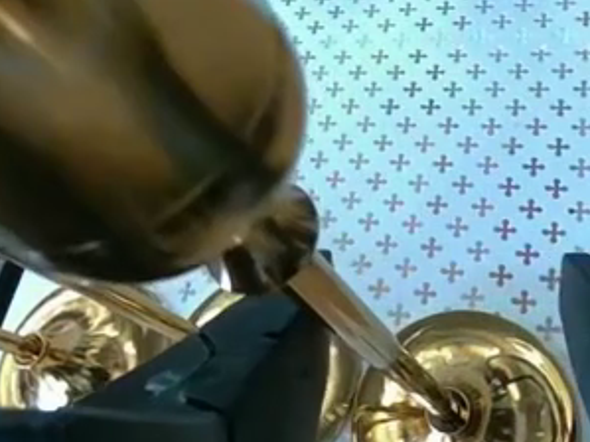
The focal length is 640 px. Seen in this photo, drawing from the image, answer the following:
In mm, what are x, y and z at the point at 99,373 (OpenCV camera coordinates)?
(-64, 51, 229)

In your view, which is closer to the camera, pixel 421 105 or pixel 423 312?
pixel 423 312

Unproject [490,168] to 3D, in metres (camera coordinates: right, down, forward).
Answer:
(0.070, -0.019, 0.221)

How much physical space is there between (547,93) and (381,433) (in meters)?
0.133

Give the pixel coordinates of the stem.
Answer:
(320,281)

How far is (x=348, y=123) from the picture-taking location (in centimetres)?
25.2

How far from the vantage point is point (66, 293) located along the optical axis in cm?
25.7

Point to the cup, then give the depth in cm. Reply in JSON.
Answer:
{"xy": [34, 58], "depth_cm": 4.6}

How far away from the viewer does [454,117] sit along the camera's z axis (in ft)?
0.771

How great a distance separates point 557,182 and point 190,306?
0.456 feet

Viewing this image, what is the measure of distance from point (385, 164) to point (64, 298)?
13.0 centimetres

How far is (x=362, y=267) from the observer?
22.5 centimetres

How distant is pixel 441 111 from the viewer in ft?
0.782

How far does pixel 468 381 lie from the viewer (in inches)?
7.61

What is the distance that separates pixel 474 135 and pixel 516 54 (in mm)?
39

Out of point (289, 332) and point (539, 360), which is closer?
point (289, 332)

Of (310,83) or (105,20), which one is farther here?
(310,83)

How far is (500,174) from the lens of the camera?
0.219m

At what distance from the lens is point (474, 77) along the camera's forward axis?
239 millimetres
